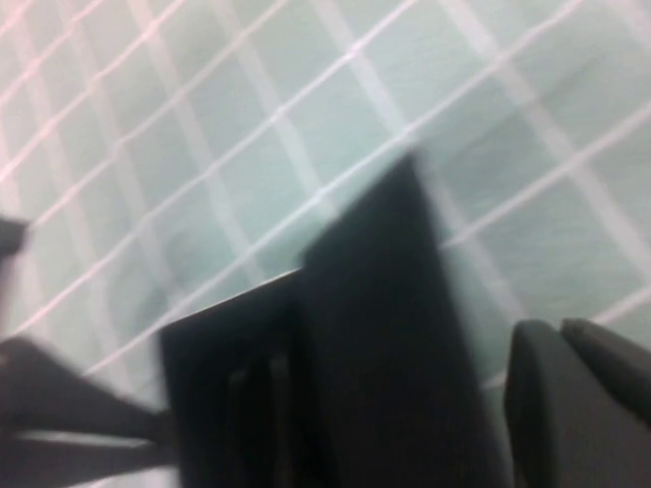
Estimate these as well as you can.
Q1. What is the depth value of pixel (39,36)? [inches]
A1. 14.2 in

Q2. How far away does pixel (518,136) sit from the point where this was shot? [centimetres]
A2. 22.3 cm

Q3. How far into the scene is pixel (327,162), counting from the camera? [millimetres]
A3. 256 mm

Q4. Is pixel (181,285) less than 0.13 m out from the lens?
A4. no

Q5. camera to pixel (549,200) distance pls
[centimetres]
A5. 21.4 cm

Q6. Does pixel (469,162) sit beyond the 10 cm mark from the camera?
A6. yes

